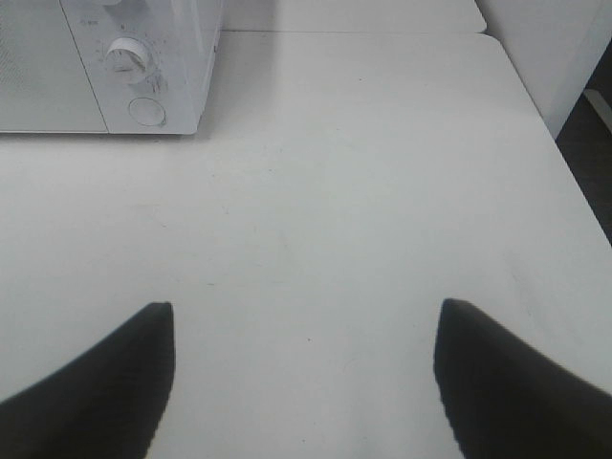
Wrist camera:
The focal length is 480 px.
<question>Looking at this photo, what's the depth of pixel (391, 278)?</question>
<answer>16.5 inches</answer>
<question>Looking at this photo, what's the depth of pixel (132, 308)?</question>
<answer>15.5 inches</answer>
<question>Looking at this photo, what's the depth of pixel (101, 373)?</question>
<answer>3.2 inches</answer>
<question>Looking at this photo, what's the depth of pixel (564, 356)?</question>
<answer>14.8 inches</answer>
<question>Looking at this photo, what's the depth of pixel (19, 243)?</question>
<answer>17.1 inches</answer>
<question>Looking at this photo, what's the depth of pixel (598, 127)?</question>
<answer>69.6 inches</answer>
